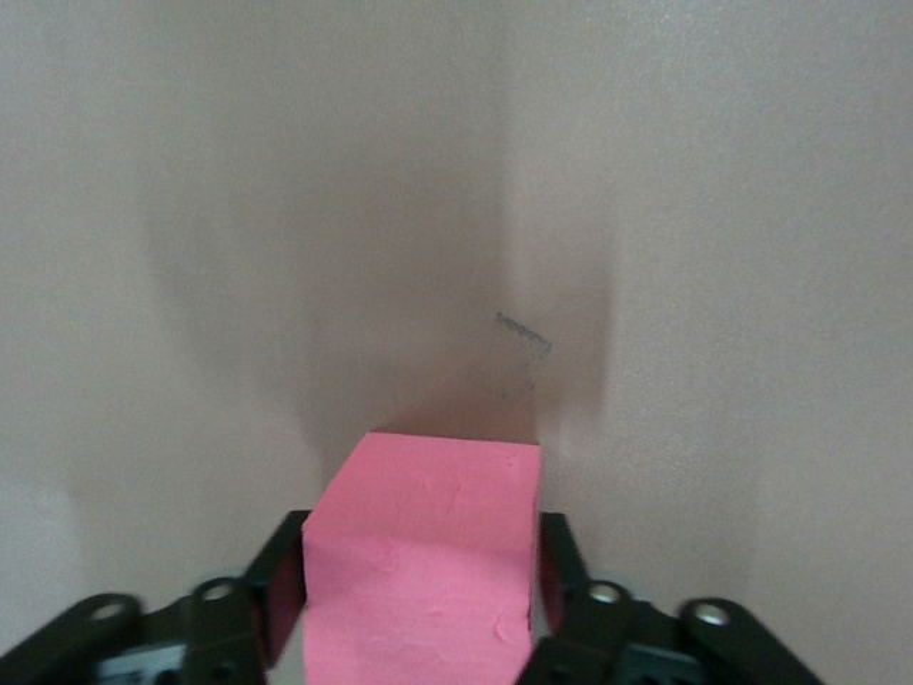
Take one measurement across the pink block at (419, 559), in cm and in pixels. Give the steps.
Physical size ≈ 5.4 cm
Opposite edges: (304, 559), (532, 559)
Size in pixels = 532 - 304 = 228 px
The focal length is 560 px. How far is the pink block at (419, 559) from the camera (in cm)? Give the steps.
Depth = focal length · physical size / size in pixels = 560 · 5.4 / 228 = 13.3 cm
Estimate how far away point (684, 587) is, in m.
0.186
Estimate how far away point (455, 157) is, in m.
0.163
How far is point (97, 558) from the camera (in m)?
0.219
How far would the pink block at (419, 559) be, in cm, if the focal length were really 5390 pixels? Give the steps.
Depth = focal length · physical size / size in pixels = 5390 · 5.4 / 228 = 127.7 cm
